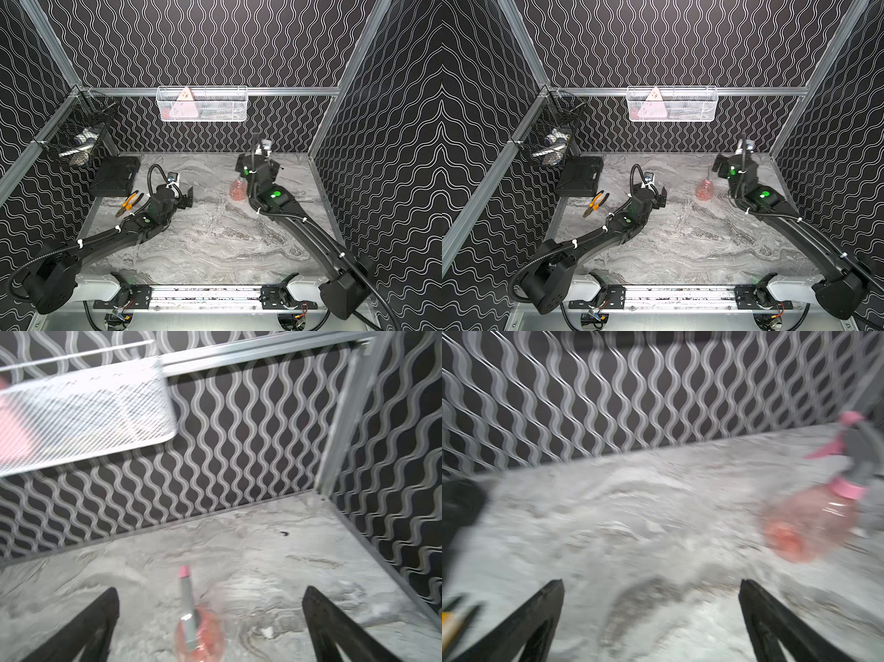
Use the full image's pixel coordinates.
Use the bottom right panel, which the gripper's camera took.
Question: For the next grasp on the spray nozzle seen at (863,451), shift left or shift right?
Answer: The spray nozzle seen at (863,451)? right.

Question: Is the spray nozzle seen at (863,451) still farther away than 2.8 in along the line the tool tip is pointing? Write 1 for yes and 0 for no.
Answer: 1

